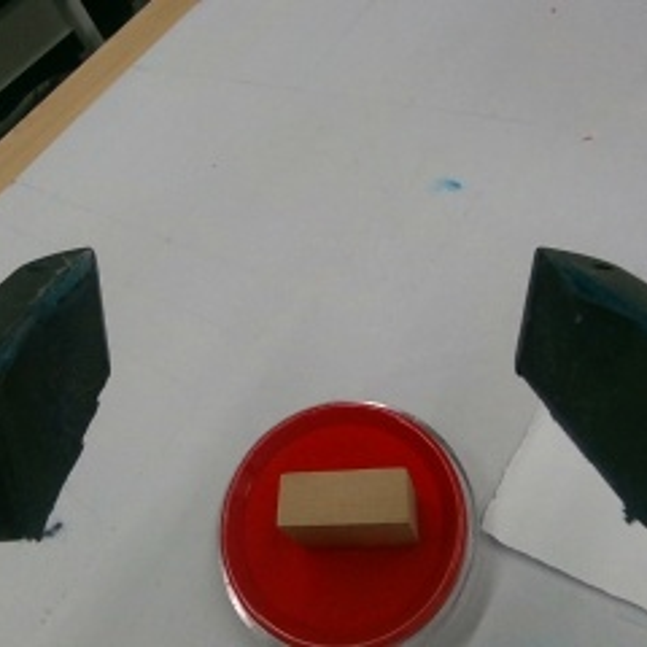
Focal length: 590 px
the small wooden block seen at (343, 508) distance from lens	155 millimetres.
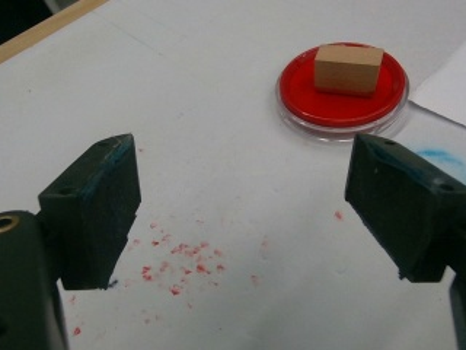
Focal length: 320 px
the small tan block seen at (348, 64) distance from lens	177 millimetres.
